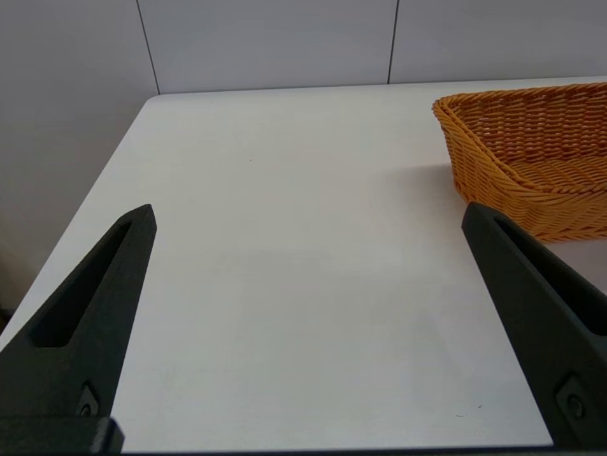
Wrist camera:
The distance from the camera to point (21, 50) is 25.2 inches.
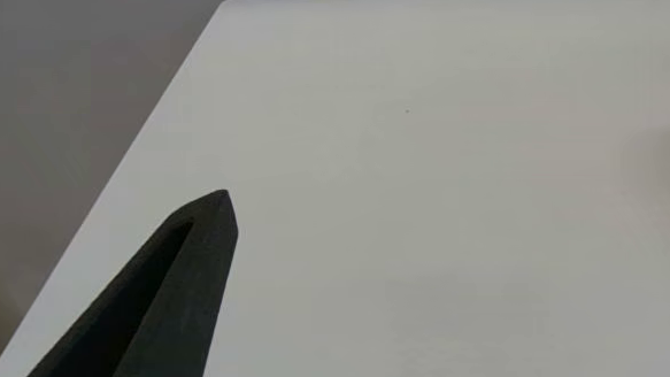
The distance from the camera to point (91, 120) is 34.5 inches.
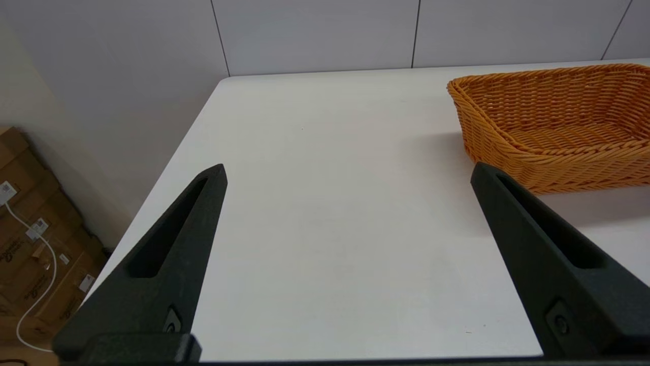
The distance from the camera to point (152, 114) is 30.5 inches.
